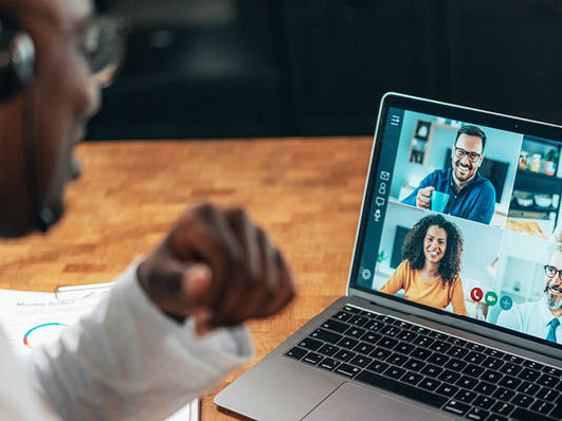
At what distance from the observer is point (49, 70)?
65cm

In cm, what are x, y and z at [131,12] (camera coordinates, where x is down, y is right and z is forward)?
(-67, -50, 299)

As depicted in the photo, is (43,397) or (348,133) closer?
(43,397)

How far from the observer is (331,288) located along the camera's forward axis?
114 centimetres

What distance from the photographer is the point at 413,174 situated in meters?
1.04

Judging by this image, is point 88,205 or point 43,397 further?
point 88,205

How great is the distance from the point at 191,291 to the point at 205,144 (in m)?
0.97

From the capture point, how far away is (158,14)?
2965 millimetres

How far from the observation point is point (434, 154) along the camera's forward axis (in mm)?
1028

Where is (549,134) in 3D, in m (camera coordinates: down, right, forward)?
(-0.08, 0.29, 0.96)

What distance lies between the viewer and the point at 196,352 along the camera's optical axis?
81 centimetres

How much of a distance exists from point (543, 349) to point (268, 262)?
1.27 feet

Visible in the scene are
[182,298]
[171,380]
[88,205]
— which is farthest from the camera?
[88,205]

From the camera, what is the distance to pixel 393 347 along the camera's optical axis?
0.97 metres

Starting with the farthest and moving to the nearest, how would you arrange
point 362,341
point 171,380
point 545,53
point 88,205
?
point 545,53
point 88,205
point 362,341
point 171,380

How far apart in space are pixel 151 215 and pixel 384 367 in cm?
58

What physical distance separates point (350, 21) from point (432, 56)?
282mm

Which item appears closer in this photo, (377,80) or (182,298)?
(182,298)

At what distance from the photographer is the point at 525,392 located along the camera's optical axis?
0.87 metres

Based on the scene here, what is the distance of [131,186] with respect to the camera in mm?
1501

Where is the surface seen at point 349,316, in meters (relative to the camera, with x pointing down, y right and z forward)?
(0.12, 0.08, 1.03)

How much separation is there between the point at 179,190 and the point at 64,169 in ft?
2.54

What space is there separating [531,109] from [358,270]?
6.20ft
